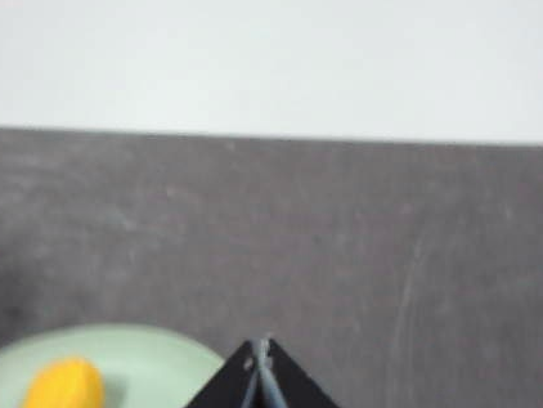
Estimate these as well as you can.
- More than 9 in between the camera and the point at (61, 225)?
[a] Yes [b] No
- a
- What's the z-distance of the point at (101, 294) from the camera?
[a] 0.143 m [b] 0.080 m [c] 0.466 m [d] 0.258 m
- c
